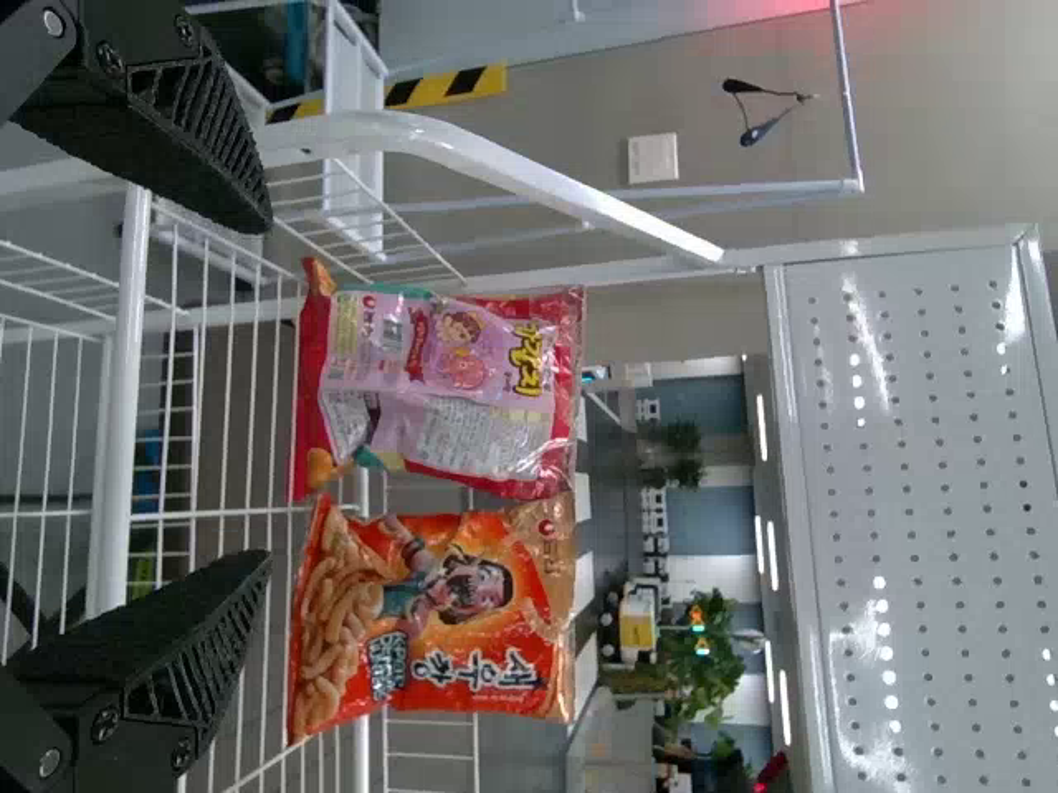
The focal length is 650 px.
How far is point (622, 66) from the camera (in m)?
1.66
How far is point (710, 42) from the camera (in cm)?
159.8
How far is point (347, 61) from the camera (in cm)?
153.8
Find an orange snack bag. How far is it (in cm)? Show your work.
Position in the image: (424, 612)
Endpoints: (290, 618), (570, 616)
Span in pixels = sqrt((570 - 290)**2 + (618 - 616)**2) = 280 px
True span ~ 19.8 cm
Distance from the camera = focal length * true span / span in pixels = 650 * 19.8 / 280 = 46.0 cm
